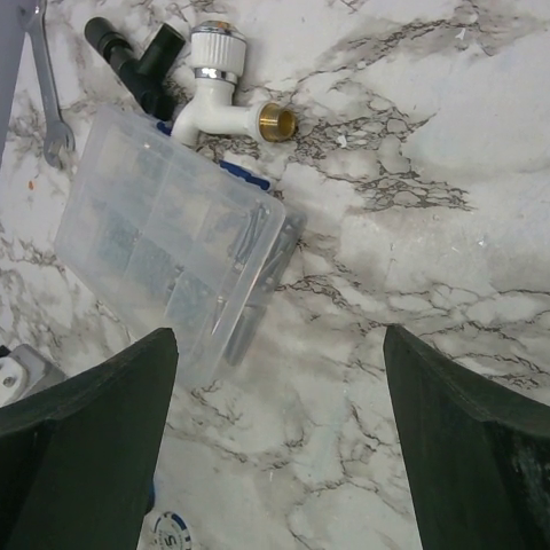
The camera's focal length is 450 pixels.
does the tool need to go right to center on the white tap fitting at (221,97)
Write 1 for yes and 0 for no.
0
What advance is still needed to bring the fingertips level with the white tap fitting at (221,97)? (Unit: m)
Roughly 0.218 metres.
